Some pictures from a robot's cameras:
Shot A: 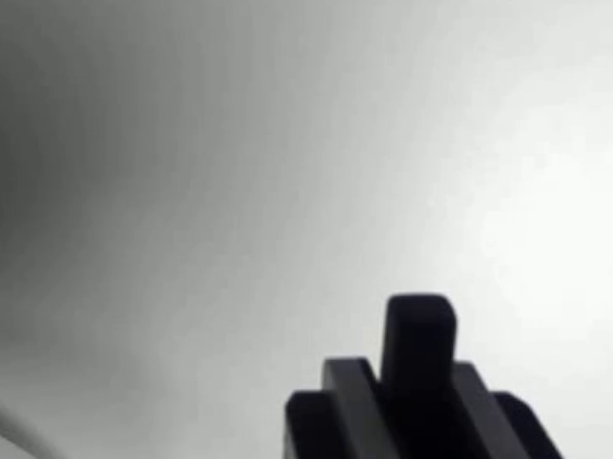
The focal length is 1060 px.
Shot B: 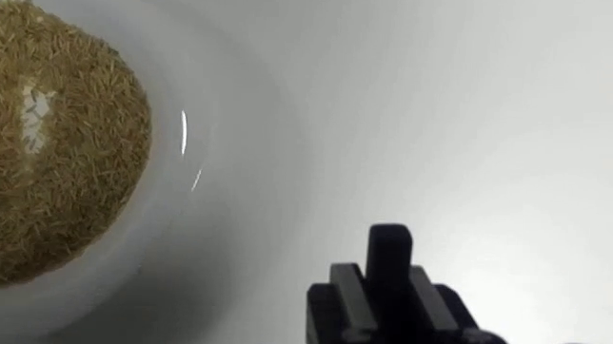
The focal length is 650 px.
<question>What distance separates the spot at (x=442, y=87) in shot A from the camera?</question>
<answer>35.4cm.</answer>
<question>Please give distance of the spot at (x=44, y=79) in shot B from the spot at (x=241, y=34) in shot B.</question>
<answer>12.1cm.</answer>
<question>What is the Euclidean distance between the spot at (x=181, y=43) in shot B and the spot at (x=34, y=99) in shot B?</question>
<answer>9.5cm.</answer>
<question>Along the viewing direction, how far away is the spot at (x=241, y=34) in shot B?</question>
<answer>40.7cm.</answer>
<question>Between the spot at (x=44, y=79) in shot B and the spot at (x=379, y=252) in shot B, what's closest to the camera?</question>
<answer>The spot at (x=379, y=252) in shot B.</answer>
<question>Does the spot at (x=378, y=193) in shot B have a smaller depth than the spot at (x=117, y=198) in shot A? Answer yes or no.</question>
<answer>No.</answer>
